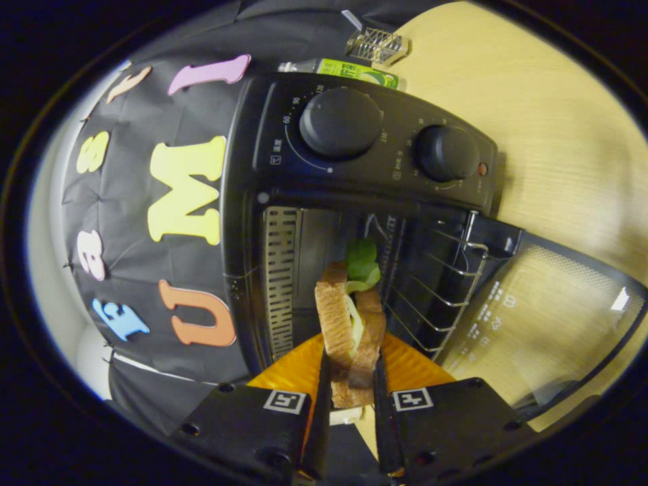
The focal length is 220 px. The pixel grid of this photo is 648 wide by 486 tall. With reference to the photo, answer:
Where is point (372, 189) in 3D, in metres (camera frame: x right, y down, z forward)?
(0.022, -0.029, 0.097)

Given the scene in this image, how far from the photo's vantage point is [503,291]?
12.3 cm

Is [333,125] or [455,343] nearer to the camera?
[333,125]

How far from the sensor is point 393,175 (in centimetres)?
9.5

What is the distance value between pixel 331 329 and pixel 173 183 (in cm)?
70.1

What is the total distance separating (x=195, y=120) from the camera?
496 millimetres

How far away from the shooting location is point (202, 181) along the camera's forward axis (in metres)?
0.56

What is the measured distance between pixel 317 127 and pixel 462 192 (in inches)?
3.70

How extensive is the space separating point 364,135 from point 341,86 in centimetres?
3.8

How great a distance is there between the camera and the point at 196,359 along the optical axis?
62.7cm

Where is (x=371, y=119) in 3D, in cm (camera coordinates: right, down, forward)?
(1.7, -5.8, 7.3)

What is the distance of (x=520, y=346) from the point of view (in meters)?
0.09

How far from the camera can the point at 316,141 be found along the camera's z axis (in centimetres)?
7.6

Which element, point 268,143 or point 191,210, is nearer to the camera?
point 268,143

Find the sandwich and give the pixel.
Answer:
(350, 324)

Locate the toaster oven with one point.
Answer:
[346,223]

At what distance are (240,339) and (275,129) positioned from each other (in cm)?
14.2

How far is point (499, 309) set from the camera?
0.405ft
